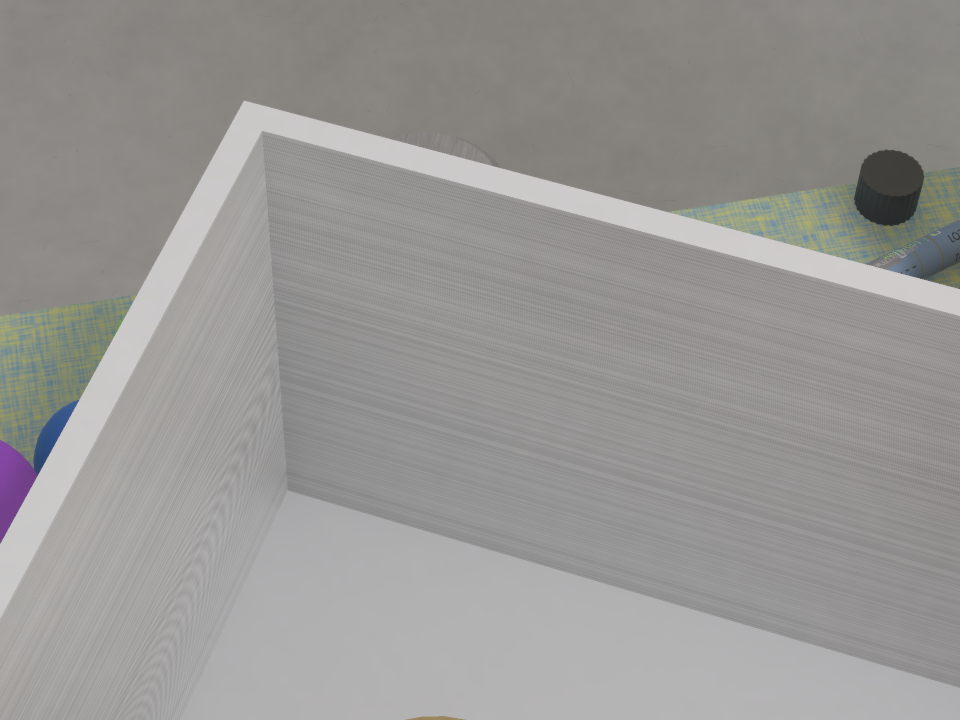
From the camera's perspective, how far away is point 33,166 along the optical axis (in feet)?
6.644

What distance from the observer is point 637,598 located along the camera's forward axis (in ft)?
3.095

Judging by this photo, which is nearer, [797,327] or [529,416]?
[797,327]

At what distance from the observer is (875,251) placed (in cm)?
106.3

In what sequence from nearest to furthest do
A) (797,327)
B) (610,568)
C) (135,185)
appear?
(797,327) → (610,568) → (135,185)

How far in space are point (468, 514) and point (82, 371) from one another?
189 mm

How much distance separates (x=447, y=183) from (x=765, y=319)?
0.382 feet

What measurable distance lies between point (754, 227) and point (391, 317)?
269mm

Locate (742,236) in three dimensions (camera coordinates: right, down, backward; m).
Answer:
(0.087, -0.041, -0.776)

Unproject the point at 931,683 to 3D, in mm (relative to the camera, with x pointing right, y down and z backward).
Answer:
(178, 127, -923)

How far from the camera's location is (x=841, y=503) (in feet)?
2.804

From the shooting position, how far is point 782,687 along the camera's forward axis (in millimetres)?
920

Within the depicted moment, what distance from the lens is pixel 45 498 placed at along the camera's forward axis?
0.705 m

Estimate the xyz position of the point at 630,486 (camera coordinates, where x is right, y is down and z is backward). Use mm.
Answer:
(57, 48, -890)

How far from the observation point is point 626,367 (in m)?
0.834

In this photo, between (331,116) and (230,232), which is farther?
(331,116)

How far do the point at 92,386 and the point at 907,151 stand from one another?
143.3 centimetres

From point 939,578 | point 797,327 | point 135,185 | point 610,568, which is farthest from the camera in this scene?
point 135,185

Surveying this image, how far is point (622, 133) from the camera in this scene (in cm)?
206.6

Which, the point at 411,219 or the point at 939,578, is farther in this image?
the point at 939,578

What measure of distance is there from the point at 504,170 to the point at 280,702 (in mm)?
246

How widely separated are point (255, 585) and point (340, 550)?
38 mm

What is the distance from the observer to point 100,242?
1975mm
